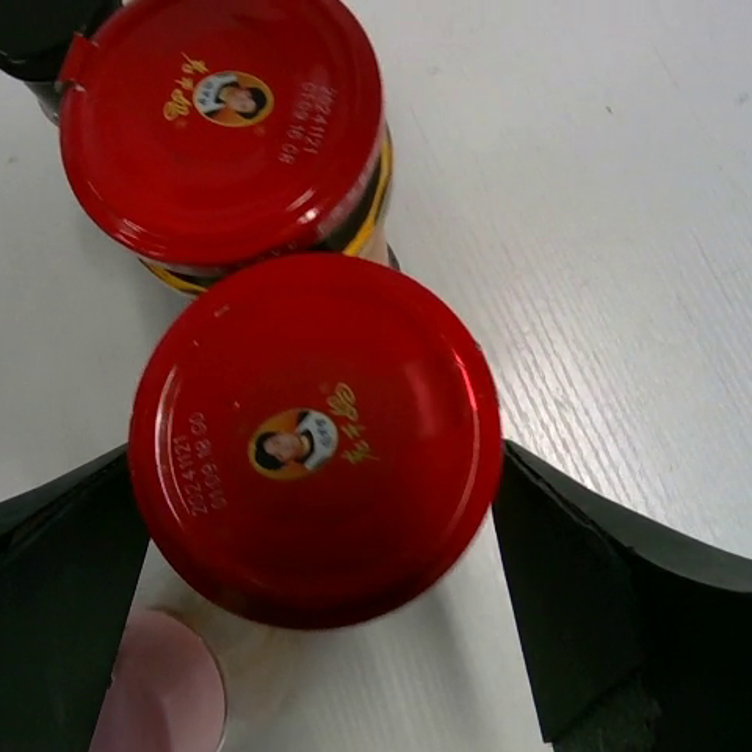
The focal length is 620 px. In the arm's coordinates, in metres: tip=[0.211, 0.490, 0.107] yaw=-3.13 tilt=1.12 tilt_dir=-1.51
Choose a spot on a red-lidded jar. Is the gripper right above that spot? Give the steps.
Red-lidded jar: at (315, 439)
Spot straight below the gripper: (323, 453)
Error right in the picture ≈ 0.005 m
Error up in the picture ≈ -0.003 m
Picture right, in the arm's axes = (cos(yaw), sin(yaw)) = (cos(-3.13), sin(-3.13)) = (-1.000, -0.012)
Picture up, in the arm's axes = (-sin(yaw), cos(yaw)) = (0.012, -1.000)
Move = error right × picture right + error up × picture up = 0.005 × (-1.000, -0.012) + (-0.003) × (0.012, -1.000) = (-0.005, 0.003) m
Target = tip + move = (0.211, 0.490) + (-0.005, 0.003) = (0.206, 0.493) m
Distance to move = √((-0.005)² + 0.003²) = 0.006 m
Lined up (within 0.02 m)? 0.006 < 0.02, so yes
